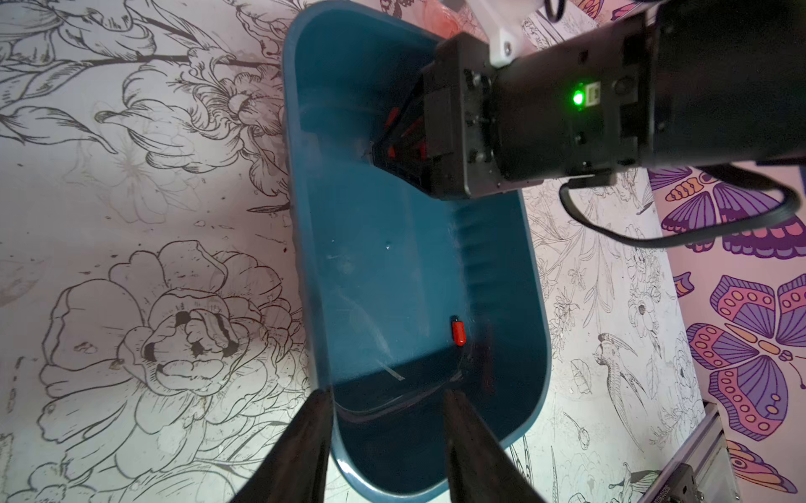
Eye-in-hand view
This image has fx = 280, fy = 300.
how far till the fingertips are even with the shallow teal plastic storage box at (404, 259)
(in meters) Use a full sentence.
Moving straight along its axis, the tool tip reaches the level of the shallow teal plastic storage box at (404, 259) after 0.122 m.
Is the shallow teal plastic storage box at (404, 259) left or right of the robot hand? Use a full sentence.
Relative to the end effector, the shallow teal plastic storage box at (404, 259) falls on the right.
